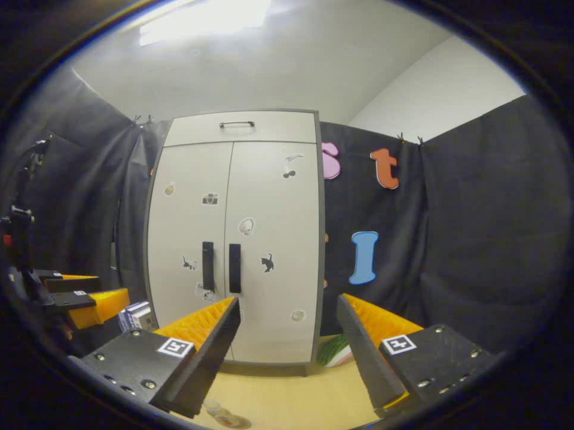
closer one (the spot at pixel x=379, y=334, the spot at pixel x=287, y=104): spot at pixel x=379, y=334
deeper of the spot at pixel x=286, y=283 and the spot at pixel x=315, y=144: spot at pixel x=315, y=144
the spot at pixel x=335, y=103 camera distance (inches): 81.4
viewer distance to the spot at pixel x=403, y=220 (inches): 38.5
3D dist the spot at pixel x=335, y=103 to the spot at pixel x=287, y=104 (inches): 24.5
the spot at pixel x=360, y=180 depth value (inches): 40.1
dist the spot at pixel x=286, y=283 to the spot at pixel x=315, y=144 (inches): 18.2
